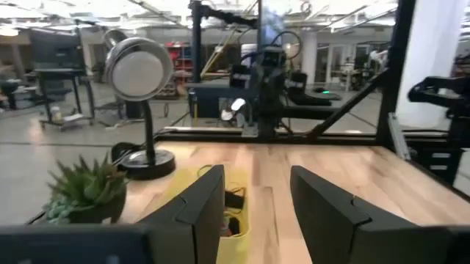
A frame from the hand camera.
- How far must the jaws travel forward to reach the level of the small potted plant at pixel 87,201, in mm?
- Close to 181mm.
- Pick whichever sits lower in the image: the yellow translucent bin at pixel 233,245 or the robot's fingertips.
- The yellow translucent bin at pixel 233,245 is lower in the image.
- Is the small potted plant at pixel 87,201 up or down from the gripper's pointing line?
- You'd move down.
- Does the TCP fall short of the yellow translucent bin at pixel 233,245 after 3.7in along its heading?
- yes
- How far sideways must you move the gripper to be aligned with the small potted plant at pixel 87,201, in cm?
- Approximately 22.1cm left.
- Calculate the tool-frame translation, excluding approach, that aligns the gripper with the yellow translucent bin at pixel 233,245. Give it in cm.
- The gripper should go 1.4cm left and 16.3cm down.
